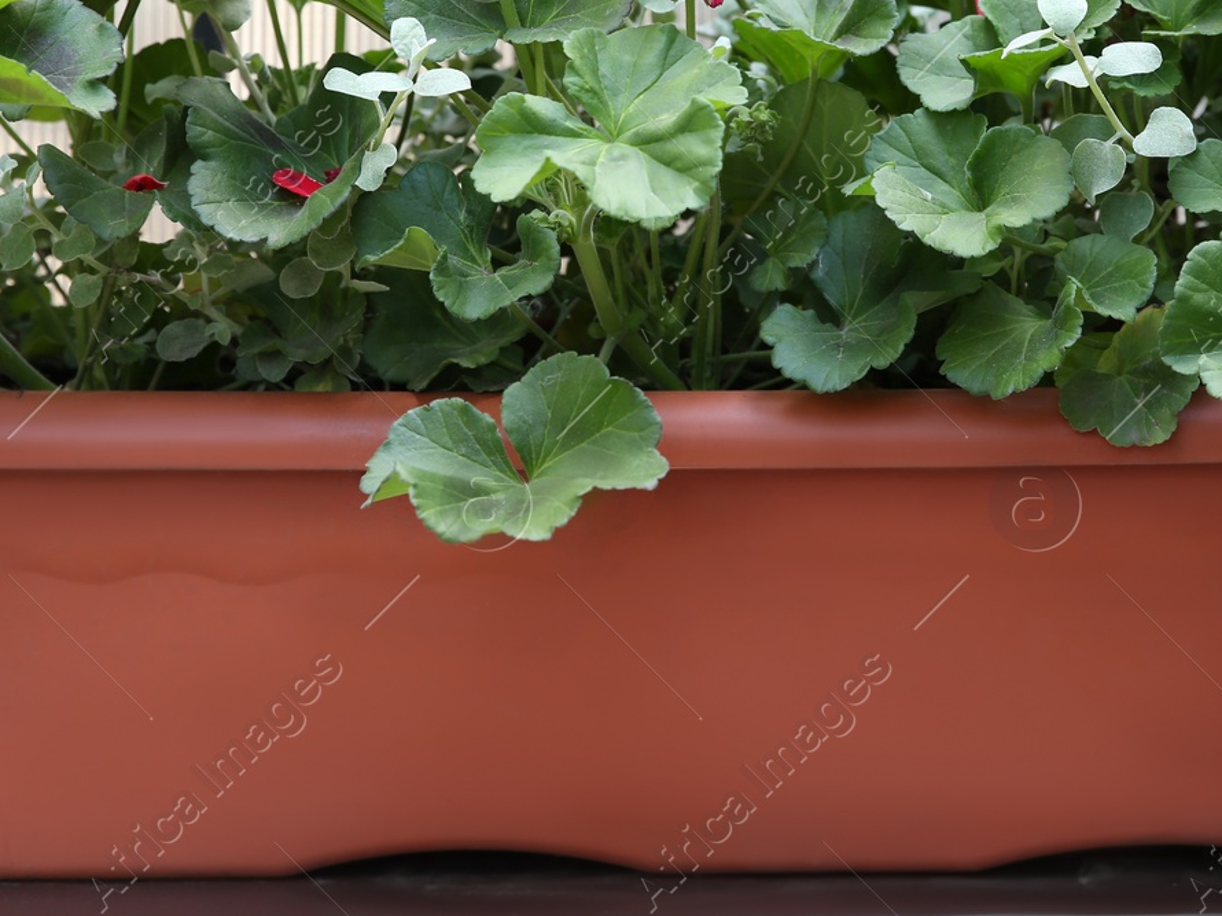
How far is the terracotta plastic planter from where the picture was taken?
about 55.9 cm
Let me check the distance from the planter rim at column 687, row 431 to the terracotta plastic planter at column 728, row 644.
about 7.5 cm
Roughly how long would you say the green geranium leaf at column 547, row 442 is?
about 8.8 cm
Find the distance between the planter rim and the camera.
about 53.6 cm
